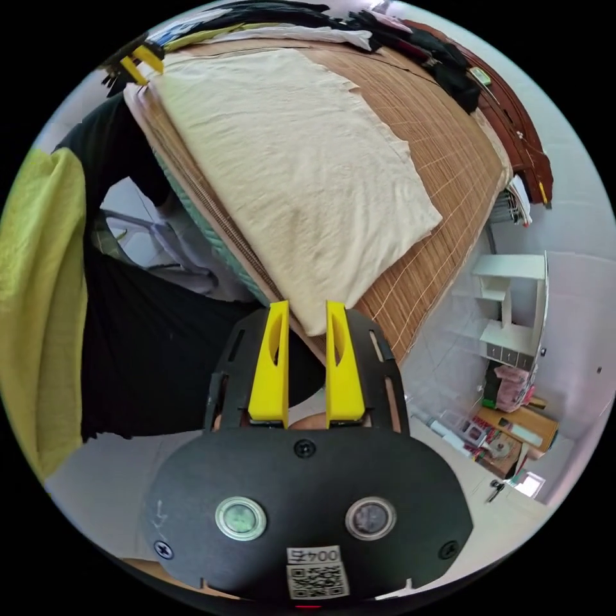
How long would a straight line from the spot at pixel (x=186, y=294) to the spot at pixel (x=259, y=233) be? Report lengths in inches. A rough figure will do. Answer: 7
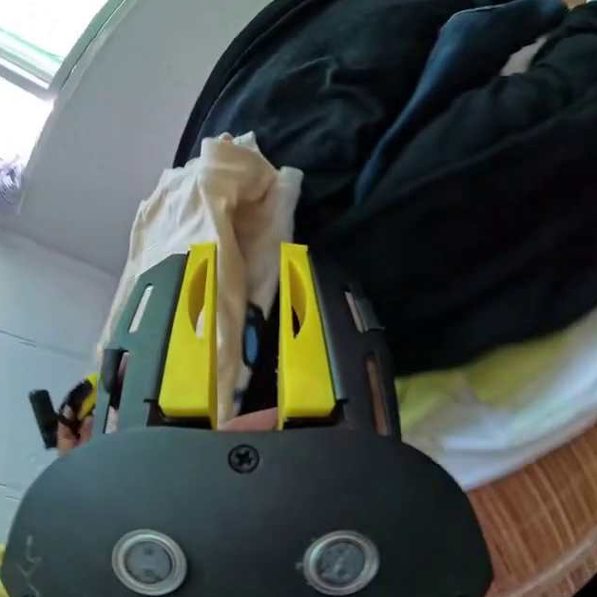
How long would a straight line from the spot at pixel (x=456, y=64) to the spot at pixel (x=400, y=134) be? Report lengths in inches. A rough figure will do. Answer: 4
